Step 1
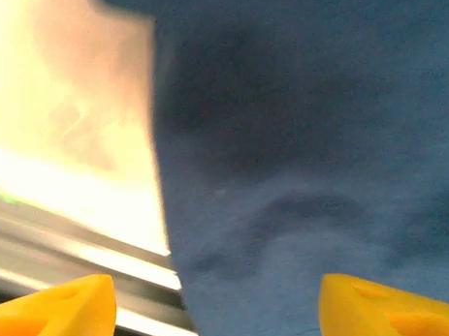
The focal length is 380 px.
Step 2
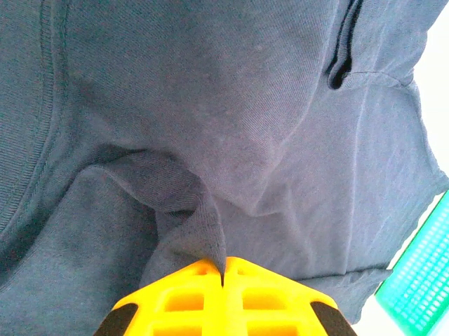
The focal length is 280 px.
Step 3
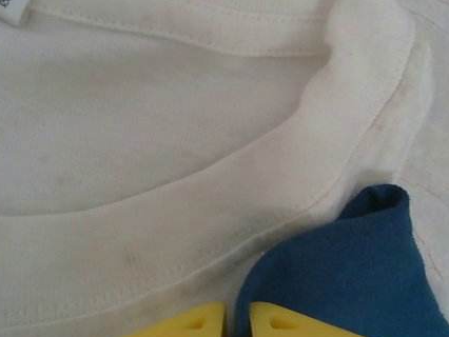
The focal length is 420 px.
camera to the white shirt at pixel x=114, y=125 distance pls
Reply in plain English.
The distance between the lens and the white shirt at pixel x=114, y=125 is 8.6 centimeters.
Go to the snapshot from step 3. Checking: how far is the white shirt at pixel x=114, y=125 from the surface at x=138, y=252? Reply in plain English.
The 3D distance between the white shirt at pixel x=114, y=125 and the surface at x=138, y=252 comes to 2.7 centimeters.
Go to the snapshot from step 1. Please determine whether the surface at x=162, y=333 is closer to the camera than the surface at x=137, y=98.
nope
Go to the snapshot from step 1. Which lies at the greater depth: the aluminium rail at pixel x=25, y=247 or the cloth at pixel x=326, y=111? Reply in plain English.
Seen from the camera, of the aluminium rail at pixel x=25, y=247 and the cloth at pixel x=326, y=111 the further one is the aluminium rail.
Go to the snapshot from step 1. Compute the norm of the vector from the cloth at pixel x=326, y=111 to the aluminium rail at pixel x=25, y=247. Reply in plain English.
The distance from the cloth at pixel x=326, y=111 to the aluminium rail at pixel x=25, y=247 is 11.1 centimeters.
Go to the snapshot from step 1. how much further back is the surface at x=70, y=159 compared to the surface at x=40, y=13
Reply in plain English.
The camera's distance to the surface at x=70, y=159 is greater than its distance to the surface at x=40, y=13 by 2.2 centimeters.
